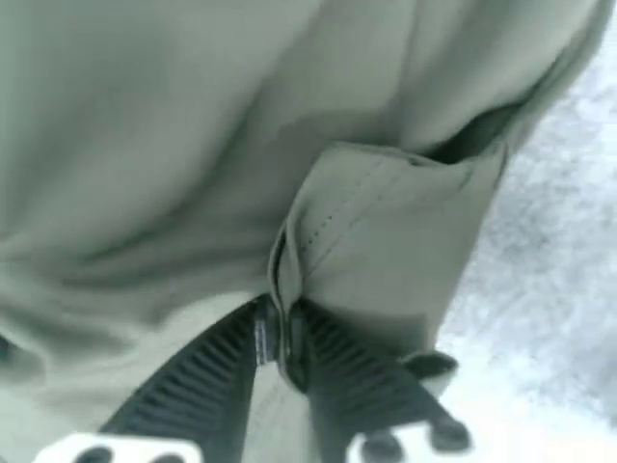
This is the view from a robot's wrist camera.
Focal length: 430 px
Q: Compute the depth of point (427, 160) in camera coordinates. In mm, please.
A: 119 mm.
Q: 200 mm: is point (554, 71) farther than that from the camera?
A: No.
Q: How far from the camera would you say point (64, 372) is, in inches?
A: 4.6 in.
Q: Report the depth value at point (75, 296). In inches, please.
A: 4.4 in.
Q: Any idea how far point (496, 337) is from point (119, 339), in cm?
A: 13.5 cm.
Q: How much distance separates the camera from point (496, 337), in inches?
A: 6.7 in.
